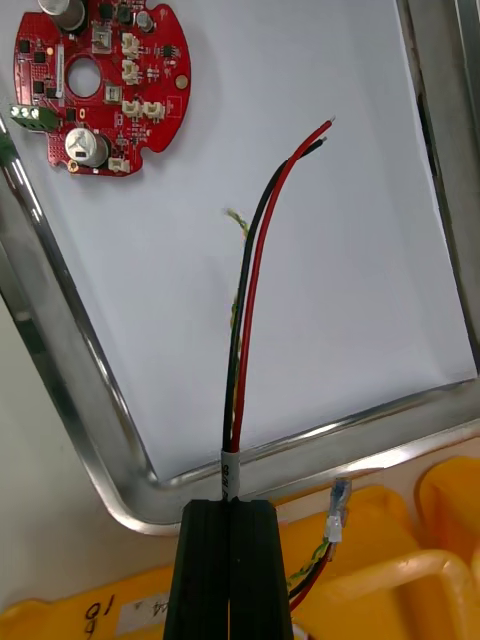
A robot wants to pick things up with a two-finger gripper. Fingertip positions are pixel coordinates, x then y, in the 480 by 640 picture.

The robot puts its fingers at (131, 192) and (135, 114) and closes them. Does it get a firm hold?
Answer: No

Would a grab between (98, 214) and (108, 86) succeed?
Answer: Yes

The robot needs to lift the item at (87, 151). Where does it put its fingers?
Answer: [[103, 112], [103, 190]]

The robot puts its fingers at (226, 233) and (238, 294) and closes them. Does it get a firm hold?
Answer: No

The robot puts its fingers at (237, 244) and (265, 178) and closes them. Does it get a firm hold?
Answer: No

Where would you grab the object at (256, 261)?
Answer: [[233, 348], [264, 280]]

